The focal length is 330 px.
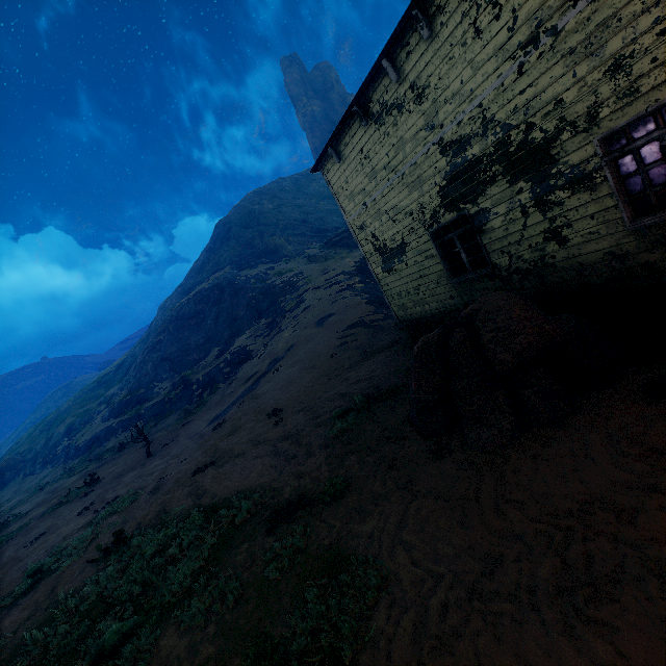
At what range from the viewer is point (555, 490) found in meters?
3.83

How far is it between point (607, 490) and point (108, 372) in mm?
61101

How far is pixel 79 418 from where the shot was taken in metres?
38.5

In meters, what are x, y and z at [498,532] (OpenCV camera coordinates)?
(1.85, 2.22, 3.71)

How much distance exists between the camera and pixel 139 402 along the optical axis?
3228 centimetres

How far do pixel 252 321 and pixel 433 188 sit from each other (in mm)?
24349

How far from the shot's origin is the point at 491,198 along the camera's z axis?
22.8 feet

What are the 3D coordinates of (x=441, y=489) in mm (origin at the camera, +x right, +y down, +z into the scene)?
(1547, 2228, 4738)

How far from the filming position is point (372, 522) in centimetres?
480

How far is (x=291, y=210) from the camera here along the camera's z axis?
5116cm

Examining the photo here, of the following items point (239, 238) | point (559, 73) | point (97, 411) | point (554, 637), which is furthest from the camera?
point (239, 238)

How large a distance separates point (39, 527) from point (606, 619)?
1994cm

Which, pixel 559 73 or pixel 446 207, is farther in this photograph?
pixel 446 207

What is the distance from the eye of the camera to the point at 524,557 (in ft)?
10.9

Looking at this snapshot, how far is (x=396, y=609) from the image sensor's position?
347 centimetres

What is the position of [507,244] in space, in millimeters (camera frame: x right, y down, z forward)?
(3738, -1908, 7141)

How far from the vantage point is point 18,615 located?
753 cm

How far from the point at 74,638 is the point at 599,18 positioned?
1225cm

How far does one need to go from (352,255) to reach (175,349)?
2132 cm

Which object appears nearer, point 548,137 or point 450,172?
point 548,137

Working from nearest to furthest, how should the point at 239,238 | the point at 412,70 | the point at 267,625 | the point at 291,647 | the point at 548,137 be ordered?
the point at 291,647 < the point at 267,625 < the point at 548,137 < the point at 412,70 < the point at 239,238

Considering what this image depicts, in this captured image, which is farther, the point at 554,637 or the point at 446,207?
the point at 446,207

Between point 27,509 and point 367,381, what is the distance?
77.5 ft
